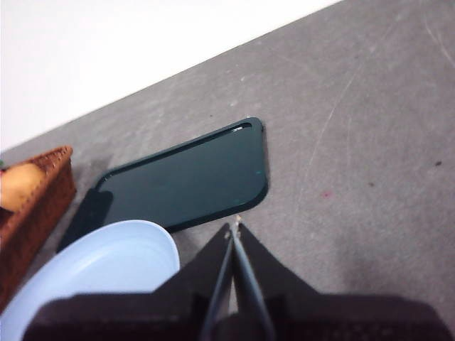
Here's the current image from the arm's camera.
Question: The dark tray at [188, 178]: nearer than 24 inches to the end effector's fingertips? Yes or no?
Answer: yes

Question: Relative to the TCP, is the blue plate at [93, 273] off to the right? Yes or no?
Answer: no

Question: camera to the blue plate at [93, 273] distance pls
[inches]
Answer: about 13.2 inches

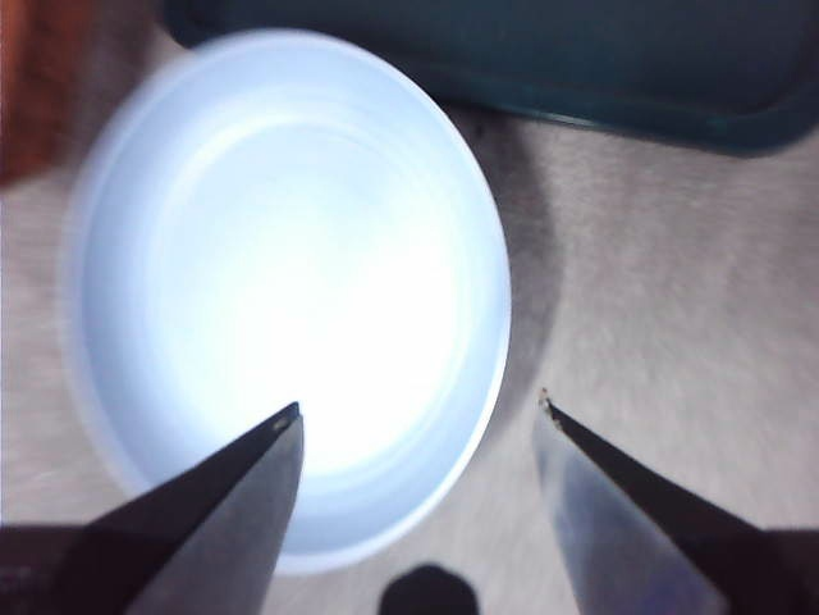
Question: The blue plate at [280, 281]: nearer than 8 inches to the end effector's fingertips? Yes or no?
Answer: yes

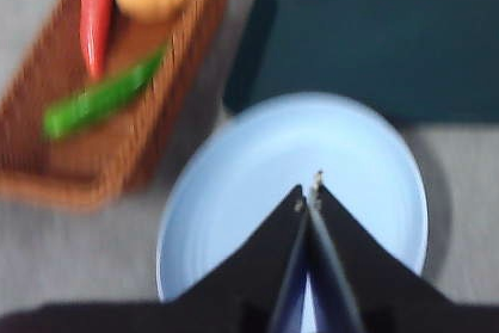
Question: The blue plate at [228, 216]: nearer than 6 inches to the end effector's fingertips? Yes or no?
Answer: no

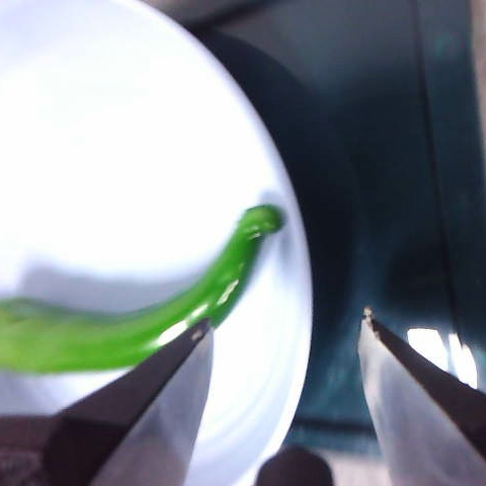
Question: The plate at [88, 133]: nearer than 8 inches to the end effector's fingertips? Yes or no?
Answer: yes

